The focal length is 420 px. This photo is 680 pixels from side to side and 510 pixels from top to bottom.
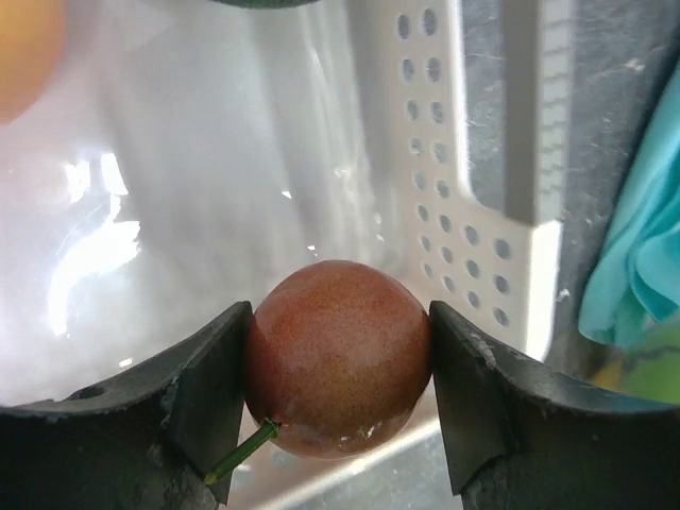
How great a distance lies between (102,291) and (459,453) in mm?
142

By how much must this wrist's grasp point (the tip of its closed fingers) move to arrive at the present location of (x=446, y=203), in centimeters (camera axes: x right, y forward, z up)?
(4.1, 1.1, 3.9)

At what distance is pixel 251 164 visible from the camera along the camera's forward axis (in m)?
0.165

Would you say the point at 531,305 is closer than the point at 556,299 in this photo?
Yes

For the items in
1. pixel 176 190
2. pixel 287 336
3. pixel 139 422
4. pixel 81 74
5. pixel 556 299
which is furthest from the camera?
pixel 556 299

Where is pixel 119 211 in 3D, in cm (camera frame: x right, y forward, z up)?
(-8.5, 15.3, 1.6)

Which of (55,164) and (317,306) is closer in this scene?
(317,306)

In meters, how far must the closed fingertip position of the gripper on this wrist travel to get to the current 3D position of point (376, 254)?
0.064

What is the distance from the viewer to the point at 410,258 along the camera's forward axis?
20.9 centimetres

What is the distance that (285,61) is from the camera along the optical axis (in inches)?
6.10

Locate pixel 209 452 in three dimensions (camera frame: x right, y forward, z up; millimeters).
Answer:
(-32, 96, -46)

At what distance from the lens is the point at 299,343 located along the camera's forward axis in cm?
11.1

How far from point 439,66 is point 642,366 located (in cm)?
21.8

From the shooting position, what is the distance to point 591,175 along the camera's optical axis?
247mm

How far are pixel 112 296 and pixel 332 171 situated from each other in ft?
0.338

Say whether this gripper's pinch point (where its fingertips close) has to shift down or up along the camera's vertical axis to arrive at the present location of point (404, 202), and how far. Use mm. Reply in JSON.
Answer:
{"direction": "up", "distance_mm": 43}

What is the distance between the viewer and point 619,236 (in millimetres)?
263

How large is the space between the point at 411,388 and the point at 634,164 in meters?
0.222

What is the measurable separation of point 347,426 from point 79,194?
0.122 meters

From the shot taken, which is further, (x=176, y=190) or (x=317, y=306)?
(x=176, y=190)

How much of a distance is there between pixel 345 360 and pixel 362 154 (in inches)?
4.04

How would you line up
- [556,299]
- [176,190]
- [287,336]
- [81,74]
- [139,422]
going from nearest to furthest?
[139,422] < [287,336] < [81,74] < [176,190] < [556,299]

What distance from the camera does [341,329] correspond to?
0.112 meters

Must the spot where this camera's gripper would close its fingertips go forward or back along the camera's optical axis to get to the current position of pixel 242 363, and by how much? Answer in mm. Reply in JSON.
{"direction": "back", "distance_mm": 26}

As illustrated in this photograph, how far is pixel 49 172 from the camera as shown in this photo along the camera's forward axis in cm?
14.0

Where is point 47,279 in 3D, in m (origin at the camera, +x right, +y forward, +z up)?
(-0.111, 0.153, -0.010)

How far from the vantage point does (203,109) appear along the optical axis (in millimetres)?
151
